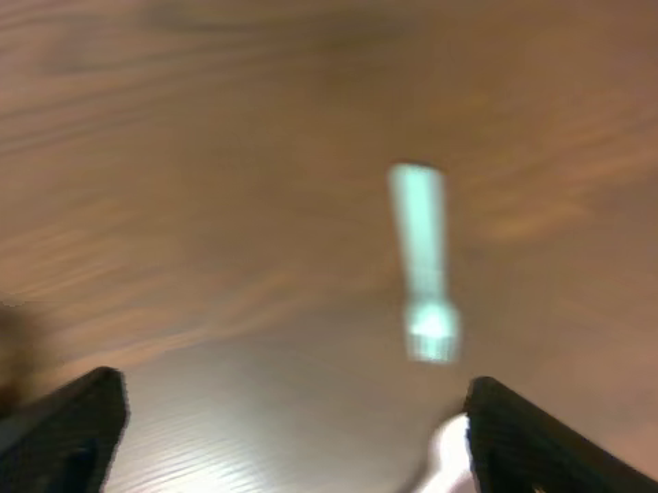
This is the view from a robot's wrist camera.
Operator: How much distance separates the camera from pixel column 71, row 358 (centimetres)?
Robot: 33.6 cm
Operator: Guess how far pixel column 653, row 295 is from the lens. (in centimetres)
Robot: 38.7 cm
Operator: What distance is there between pixel column 394, row 221 and pixel column 165, row 249 (centimetres)?
Robot: 18.7 cm
Operator: Can you tell how far pixel column 165, row 249 is from the camera (centimetres)?
Robot: 35.0 cm
Operator: Find the distance between pixel column 570, row 251 and the camera. (in centimetres)
Robot: 38.3 cm
Operator: Depth to pixel column 394, row 221, please. (in centimetres)
Robot: 37.0 cm
